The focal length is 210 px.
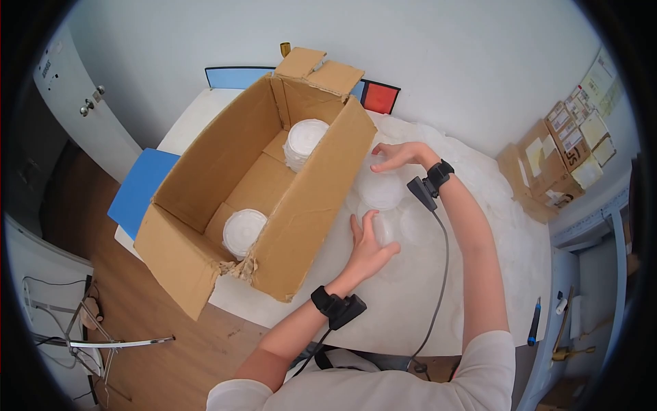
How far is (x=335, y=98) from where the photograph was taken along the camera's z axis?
335 millimetres

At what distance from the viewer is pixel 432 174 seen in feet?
1.087

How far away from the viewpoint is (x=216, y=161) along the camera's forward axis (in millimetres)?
341

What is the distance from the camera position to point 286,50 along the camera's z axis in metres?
0.383

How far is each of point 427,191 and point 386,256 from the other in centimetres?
15.3

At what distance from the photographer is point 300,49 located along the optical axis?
0.334m

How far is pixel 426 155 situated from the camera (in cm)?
33.4

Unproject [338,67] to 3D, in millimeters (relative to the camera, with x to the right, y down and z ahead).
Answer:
(24, -264, 335)

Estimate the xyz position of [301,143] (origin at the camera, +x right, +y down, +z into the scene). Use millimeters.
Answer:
(-47, -119, 386)

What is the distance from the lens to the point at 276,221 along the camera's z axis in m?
0.236

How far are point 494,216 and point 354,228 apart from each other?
375 millimetres

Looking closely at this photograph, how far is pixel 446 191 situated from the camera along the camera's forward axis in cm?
31.2

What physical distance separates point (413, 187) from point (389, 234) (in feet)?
0.373

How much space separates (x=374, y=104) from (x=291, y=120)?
0.259m

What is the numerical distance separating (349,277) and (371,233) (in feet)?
0.284

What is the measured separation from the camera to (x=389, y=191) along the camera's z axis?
40.9cm

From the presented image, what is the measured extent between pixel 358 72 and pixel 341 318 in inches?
17.26

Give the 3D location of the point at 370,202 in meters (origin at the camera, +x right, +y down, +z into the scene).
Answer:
(0.089, -0.009, 0.409)
